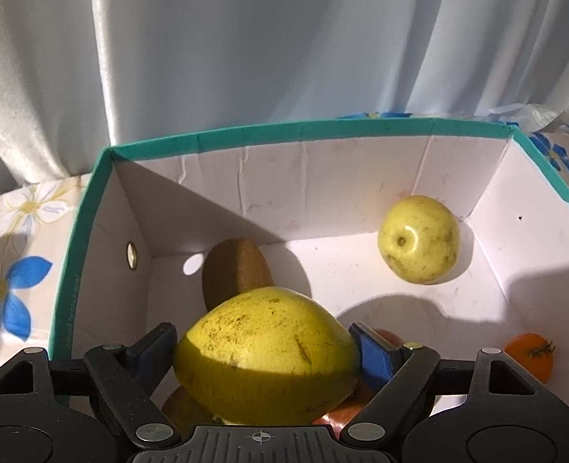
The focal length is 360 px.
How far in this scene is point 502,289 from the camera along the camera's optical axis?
0.843ft

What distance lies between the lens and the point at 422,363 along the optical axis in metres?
0.088

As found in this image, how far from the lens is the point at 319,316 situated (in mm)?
118

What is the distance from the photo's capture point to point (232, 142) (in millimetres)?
201

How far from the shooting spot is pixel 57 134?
282 millimetres

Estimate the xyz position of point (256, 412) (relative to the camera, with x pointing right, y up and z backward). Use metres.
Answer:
(-0.008, -0.059, -0.106)

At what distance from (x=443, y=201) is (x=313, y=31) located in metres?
0.198

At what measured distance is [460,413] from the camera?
0.207 feet

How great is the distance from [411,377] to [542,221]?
0.677 feet

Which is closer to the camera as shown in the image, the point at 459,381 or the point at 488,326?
the point at 459,381

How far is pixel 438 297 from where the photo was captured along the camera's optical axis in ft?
0.830

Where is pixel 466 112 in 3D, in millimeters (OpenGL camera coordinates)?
(246, 160, -422)

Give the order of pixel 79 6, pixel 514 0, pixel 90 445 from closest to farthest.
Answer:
pixel 90 445 < pixel 79 6 < pixel 514 0

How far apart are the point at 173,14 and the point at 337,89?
0.196m

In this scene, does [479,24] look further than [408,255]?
Yes

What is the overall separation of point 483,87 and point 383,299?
34.5cm

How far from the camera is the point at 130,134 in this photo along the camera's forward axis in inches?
12.23

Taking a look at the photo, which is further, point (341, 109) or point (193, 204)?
point (341, 109)

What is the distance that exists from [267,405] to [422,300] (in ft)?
0.596

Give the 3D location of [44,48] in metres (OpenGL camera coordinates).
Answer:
(-0.191, 0.152, -0.216)

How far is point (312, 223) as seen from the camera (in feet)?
0.883

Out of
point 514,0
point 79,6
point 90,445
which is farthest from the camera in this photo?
point 514,0

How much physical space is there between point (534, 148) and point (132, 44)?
0.314 metres
